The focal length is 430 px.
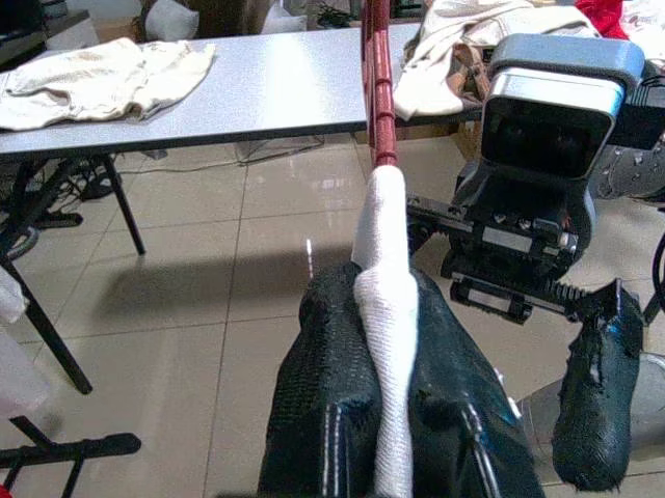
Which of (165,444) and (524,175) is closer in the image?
(524,175)

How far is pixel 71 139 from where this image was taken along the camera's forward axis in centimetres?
68.1

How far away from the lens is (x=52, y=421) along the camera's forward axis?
104.8 cm

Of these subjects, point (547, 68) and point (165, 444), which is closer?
point (547, 68)

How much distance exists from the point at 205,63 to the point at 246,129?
1.110ft

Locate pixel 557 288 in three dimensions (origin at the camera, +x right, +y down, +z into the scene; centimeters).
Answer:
(8.4, 1.4, 15.9)

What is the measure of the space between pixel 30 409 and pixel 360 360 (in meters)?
1.001

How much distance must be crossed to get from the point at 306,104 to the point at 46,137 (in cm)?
43.7

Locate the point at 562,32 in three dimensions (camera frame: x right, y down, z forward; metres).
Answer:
(0.392, -0.382, 0.717)

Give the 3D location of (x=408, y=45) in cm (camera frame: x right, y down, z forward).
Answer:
(15.0, -42.7, 85.4)

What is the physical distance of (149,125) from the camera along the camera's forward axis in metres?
0.703

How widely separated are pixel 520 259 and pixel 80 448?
3.708 feet

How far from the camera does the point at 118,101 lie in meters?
0.758

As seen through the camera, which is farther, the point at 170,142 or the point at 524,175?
the point at 170,142

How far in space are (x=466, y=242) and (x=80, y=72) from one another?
0.930 m

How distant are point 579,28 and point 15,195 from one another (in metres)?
1.113

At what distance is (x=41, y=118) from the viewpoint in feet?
2.357

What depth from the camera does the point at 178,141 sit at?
2.236 ft

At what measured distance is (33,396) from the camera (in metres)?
0.804

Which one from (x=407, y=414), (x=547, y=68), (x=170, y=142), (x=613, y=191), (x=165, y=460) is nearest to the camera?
(x=407, y=414)

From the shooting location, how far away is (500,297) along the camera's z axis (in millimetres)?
172

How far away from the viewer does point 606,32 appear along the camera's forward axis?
778 mm

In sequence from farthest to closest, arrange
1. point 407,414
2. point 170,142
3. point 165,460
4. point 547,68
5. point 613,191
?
point 165,460, point 170,142, point 613,191, point 547,68, point 407,414
